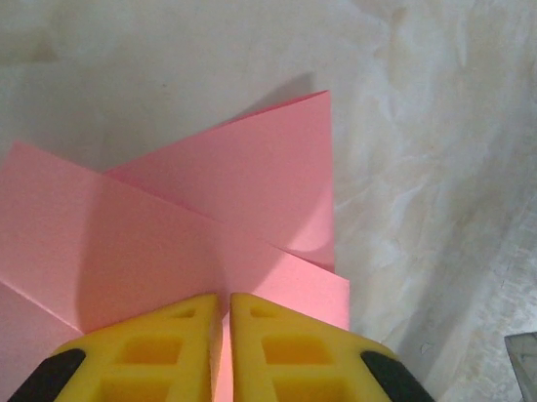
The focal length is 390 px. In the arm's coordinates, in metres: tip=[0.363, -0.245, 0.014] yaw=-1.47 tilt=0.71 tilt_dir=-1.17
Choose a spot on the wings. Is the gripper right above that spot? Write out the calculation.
Wings: pixel (205, 217)
Spot straight below the gripper: (218, 309)
Offset right in the image ≈ -0.005 m
Offset up in the image ≈ 0.027 m
Image right, in the arm's axes = (cos(yaw), sin(yaw)) = (cos(-1.47), sin(-1.47)) = (0.101, -0.995)
Image up, in the arm's axes = (-sin(yaw), cos(yaw)) = (0.995, 0.101)
Move = offset right · image right + offset up · image up = -0.005 · (0.101, -0.995) + 0.027 · (0.995, 0.101) = (0.026, 0.008) m
New position = tip + move = (0.363, -0.245) + (0.026, 0.008) = (0.389, -0.237) m
Distance to move = √(0.026² + 0.008²) = 0.027 m
Lined up (within 0.02 m)? 0.027 ≥ 0.02, so no
